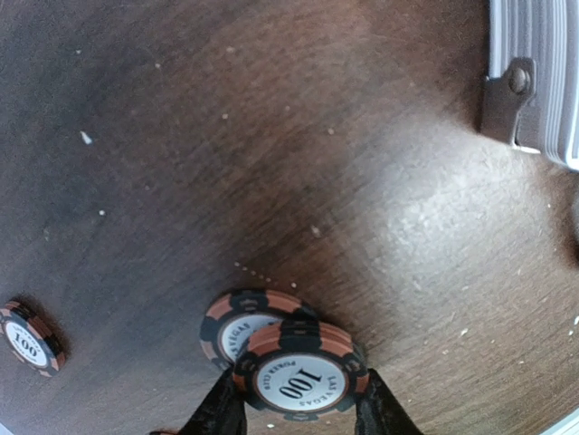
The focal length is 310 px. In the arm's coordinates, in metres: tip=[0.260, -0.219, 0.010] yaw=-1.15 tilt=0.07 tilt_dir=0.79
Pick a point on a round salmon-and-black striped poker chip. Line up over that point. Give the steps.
Round salmon-and-black striped poker chip: pixel (45, 344)
Where the gripper would land: (300, 384)
Error right in the image ≈ -0.107 m
Error up in the image ≈ 0.004 m
Image right, in the arm's axes = (cos(yaw), sin(yaw)) = (cos(-1.15), sin(-1.15)) = (0.408, -0.913)
Image up, in the arm's axes = (-sin(yaw), cos(yaw)) = (0.913, 0.408)
Move = error right × image right + error up × image up = -0.107 × (0.408, -0.913) + 0.004 × (0.913, 0.408) = (-0.040, 0.099) m
New position = tip + move = (0.260, -0.219) + (-0.040, 0.099) = (0.220, -0.120) m
Length of the move = √((-0.040)² + 0.099²) = 0.107 m
Lined up before the move (within 0.02 m)? 0.107 ≥ 0.02, so no
